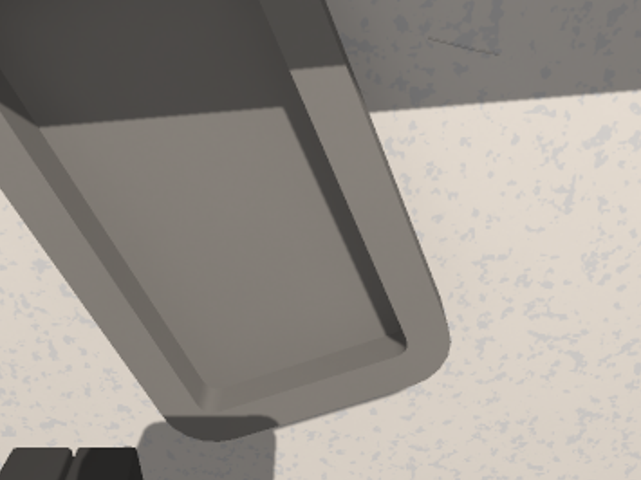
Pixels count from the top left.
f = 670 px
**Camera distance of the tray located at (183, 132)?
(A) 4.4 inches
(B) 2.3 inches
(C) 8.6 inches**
(A) 4.4 inches

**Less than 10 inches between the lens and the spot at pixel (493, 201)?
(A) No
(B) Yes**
(B) Yes

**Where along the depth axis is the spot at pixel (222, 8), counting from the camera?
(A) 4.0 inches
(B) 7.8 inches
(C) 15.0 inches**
(A) 4.0 inches

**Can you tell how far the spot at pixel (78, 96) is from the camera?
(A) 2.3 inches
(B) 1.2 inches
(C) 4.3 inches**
(C) 4.3 inches

